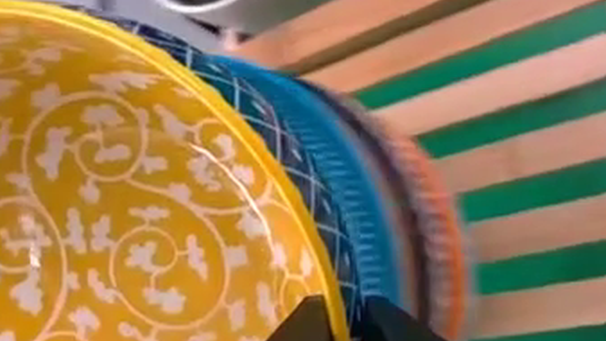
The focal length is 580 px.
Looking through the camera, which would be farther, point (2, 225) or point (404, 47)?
point (404, 47)

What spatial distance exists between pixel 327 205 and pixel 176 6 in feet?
0.929

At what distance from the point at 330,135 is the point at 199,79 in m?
0.041

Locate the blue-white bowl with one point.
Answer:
(328, 171)

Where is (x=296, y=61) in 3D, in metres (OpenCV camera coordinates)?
(-0.003, -0.048, 0.263)

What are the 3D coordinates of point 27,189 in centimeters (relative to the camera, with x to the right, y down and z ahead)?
(-7.1, 0.5, 14.8)

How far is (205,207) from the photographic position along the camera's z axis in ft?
0.472

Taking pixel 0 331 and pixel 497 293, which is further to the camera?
pixel 497 293

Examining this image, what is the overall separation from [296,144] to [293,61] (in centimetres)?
16.8

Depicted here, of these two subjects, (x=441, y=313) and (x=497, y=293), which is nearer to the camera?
(x=441, y=313)

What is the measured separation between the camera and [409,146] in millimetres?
165

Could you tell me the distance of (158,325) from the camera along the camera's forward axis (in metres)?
0.150

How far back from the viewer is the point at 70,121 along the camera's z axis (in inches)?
5.46

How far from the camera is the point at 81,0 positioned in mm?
1916

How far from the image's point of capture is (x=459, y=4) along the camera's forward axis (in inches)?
9.11

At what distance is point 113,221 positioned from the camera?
0.150 metres

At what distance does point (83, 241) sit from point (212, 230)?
0.036m

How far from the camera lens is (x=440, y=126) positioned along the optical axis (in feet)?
0.737

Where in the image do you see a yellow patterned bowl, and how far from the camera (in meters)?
(18, 232), 0.150 meters
